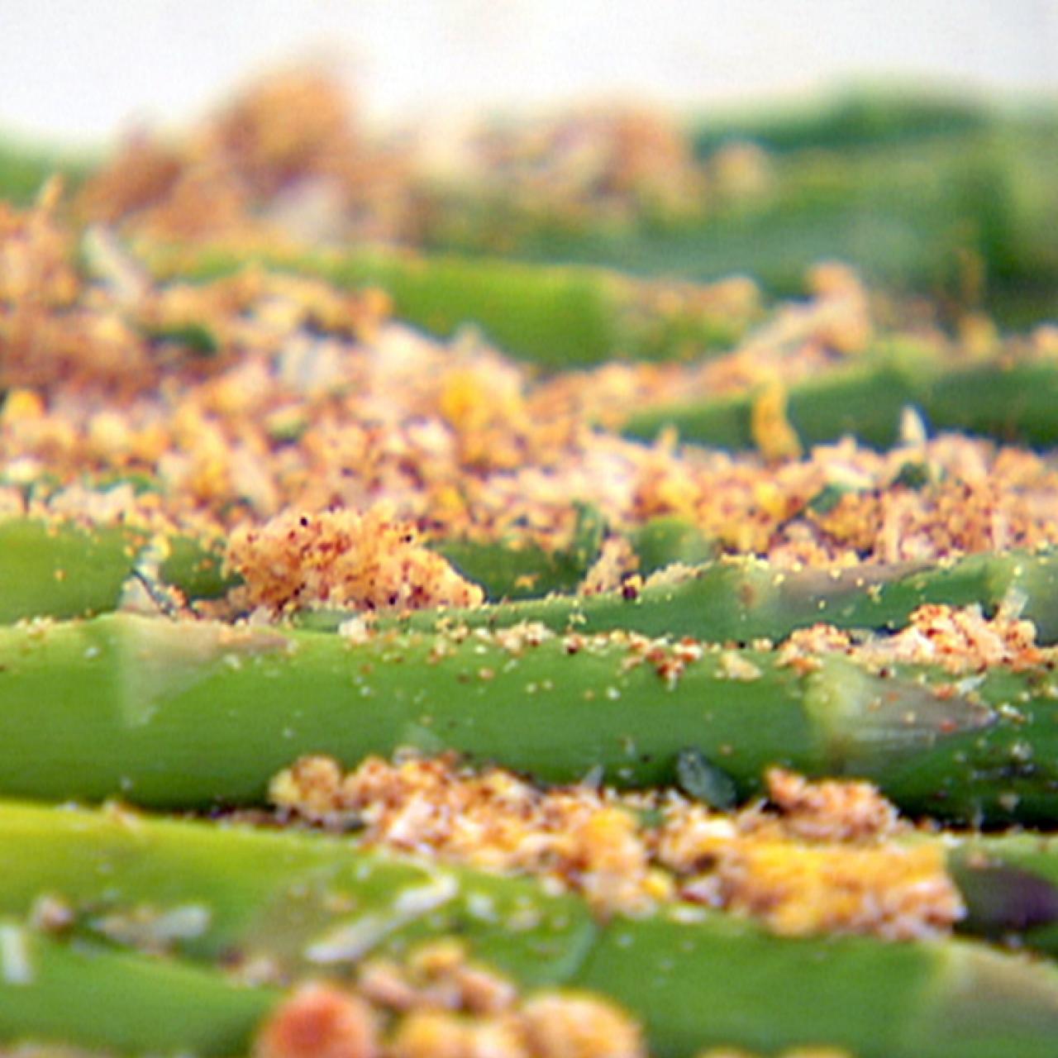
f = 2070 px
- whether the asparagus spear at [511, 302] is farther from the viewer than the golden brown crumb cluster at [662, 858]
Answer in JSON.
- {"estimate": true}
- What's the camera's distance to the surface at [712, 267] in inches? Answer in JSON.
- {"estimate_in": 8.9}
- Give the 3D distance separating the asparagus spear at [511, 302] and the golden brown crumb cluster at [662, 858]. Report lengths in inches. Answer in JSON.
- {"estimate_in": 3.8}
